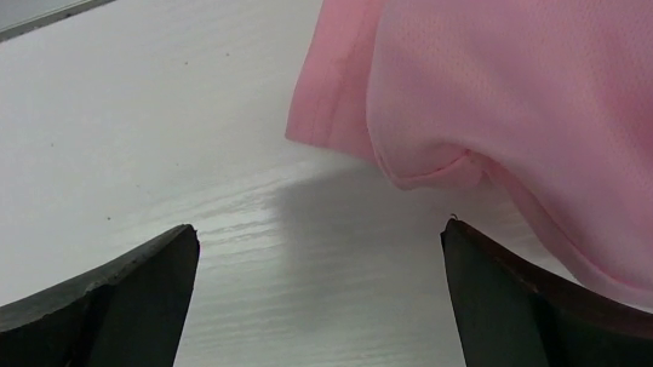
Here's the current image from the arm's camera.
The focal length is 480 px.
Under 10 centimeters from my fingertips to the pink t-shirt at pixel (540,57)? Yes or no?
yes
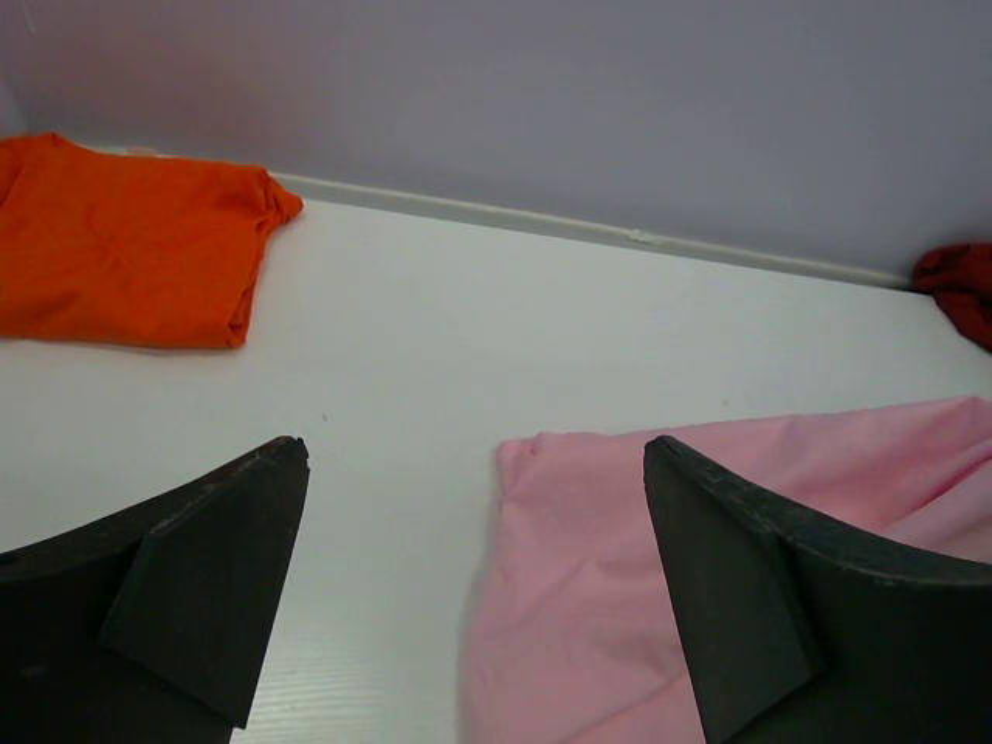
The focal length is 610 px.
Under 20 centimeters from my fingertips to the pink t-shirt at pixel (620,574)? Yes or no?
no
